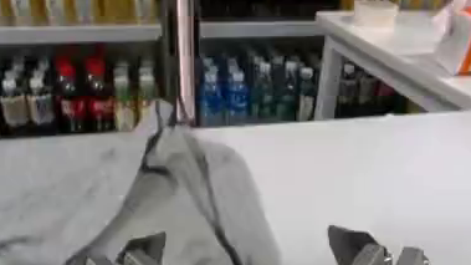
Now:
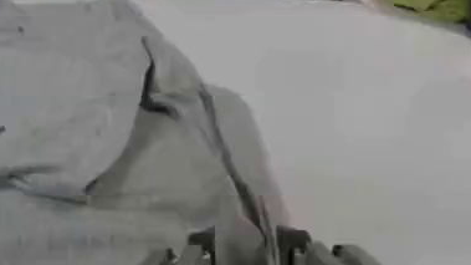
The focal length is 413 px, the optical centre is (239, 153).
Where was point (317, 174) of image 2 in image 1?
out of view
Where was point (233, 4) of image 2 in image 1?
[324, 145]
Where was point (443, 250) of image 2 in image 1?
out of view
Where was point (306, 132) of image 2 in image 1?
out of view
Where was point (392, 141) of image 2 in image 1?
out of view
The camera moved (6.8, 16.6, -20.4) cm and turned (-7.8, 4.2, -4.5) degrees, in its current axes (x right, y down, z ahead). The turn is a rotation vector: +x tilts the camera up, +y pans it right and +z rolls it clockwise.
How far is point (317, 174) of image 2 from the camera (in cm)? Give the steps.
Same point in image 1: out of view, so can't triangulate
Depth ~ 33.3 cm
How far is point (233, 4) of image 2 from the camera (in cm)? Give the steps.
Same point in image 1: (324, 145)
Lens distortion: small
Without the rotation = (324, 145) rotated by (7.8, -4.2, 4.5) degrees = (296, 94)
Shift in y = 94 - 4 = 90 px
Pixels from centre = 94 - 153 = -59 px
Depth = (focal length * move down - pixels from centre * move ahead) / shift = (413 * 16.6 - (-59) * (-20.4)) / 90 = (6855.8 - 1203.6) / 90 = 5652.2 / 90 = 62.8 cm
